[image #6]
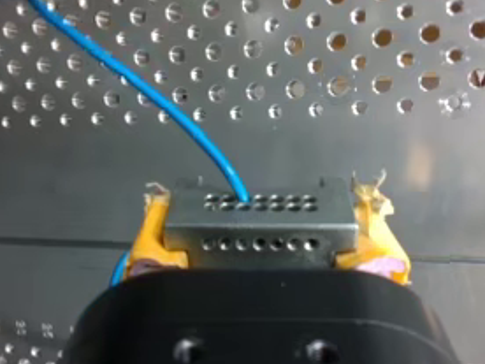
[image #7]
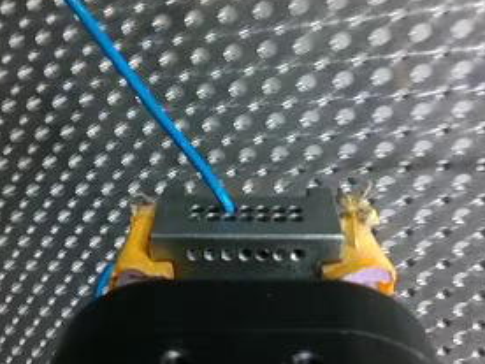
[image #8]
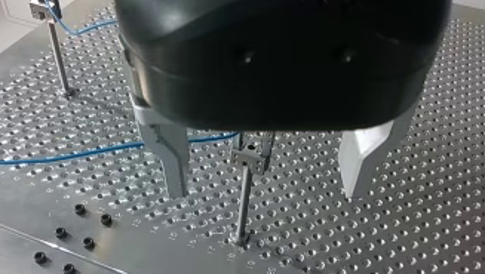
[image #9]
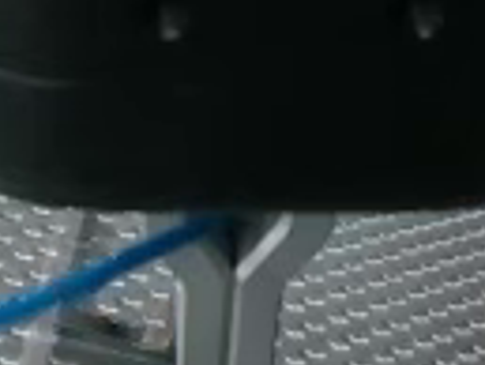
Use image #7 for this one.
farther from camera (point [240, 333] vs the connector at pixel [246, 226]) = The connector at pixel [246, 226]
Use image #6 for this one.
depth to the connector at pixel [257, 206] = 124 millimetres
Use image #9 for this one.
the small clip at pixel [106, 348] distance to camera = 236 millimetres
